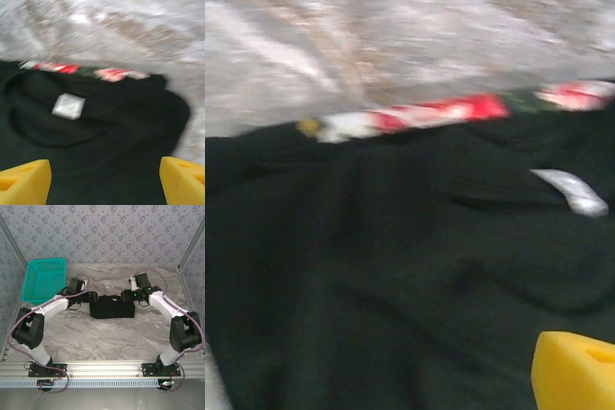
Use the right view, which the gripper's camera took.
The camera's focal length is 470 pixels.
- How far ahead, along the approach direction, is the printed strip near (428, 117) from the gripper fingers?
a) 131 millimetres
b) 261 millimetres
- a
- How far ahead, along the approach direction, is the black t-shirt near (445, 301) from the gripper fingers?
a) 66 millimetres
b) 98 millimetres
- a
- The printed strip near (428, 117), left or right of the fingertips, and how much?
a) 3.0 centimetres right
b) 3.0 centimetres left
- a
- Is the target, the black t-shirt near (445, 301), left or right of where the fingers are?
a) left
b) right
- b
